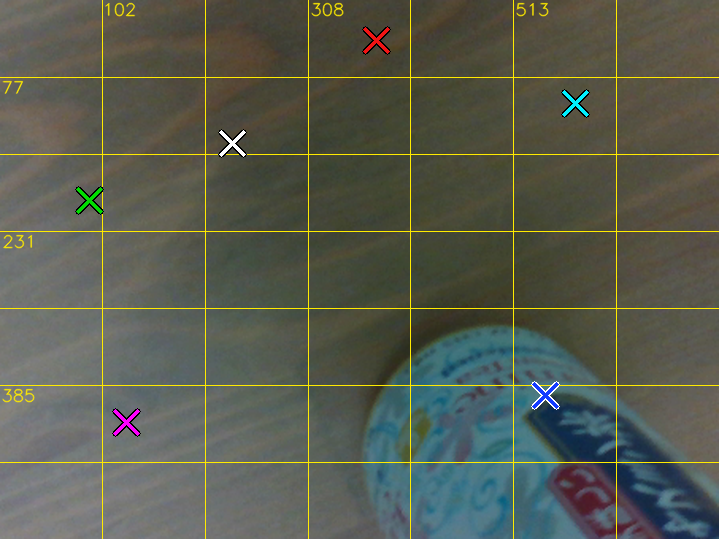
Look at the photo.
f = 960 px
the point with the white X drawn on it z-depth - 20.2 cm
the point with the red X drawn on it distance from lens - 20.3 cm
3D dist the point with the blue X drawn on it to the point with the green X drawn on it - 9.9 cm
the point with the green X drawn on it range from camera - 19.9 cm
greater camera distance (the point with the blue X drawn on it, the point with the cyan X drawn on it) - The point with the cyan X drawn on it
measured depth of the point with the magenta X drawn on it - 21.0 cm
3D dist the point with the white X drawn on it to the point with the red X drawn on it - 3.7 cm
